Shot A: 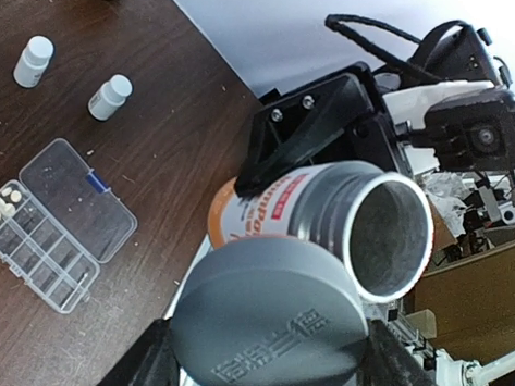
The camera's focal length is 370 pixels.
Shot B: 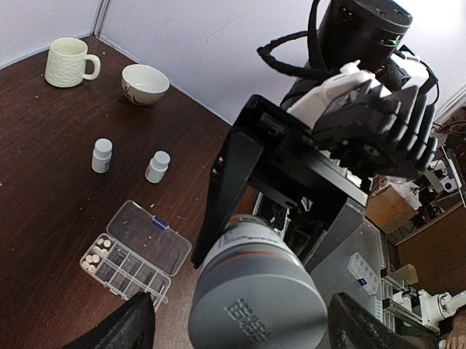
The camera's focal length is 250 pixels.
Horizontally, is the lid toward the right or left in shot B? left
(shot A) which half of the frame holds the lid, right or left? left
